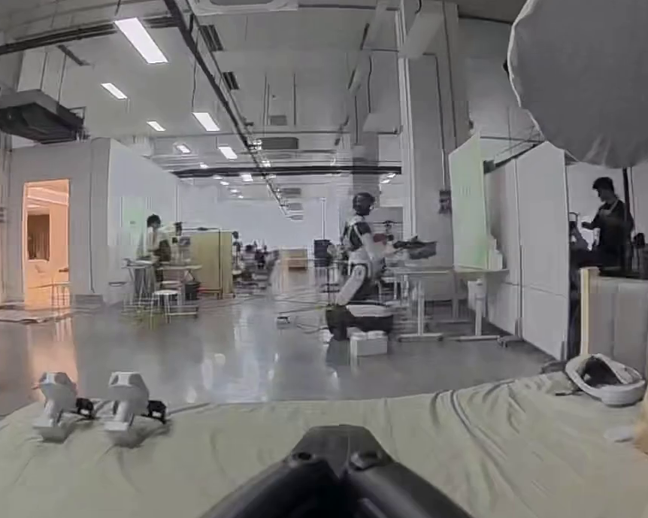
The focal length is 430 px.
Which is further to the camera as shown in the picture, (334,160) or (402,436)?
(334,160)

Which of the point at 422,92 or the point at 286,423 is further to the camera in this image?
the point at 422,92

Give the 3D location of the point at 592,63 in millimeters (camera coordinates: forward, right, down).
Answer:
(1155, 903, -657)

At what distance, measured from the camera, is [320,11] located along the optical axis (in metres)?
6.389

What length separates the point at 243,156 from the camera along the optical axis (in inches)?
286.46

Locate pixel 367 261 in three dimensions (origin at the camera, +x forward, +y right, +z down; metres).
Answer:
(4.426, 0.456, 0.024)

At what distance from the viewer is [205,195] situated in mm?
7229

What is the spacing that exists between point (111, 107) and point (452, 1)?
20.183ft

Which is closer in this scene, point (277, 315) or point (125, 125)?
point (277, 315)

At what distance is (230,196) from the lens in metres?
7.250

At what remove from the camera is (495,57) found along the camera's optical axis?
20.728 ft

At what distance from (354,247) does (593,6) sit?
3593 millimetres

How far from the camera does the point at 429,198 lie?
611.7 centimetres

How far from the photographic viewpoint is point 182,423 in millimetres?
1099

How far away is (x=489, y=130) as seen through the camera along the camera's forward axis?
20.629ft

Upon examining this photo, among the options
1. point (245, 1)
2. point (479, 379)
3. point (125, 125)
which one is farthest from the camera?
point (125, 125)

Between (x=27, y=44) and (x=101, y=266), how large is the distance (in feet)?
11.980

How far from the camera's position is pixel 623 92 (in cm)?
116.4

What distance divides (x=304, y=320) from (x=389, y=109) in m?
4.099

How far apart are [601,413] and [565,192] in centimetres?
222.6

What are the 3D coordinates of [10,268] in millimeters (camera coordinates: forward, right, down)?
(6123, -5396, 202)

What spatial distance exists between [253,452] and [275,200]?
21.611ft

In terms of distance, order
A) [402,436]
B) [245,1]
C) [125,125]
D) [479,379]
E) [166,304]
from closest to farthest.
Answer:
[402,436], [479,379], [245,1], [166,304], [125,125]
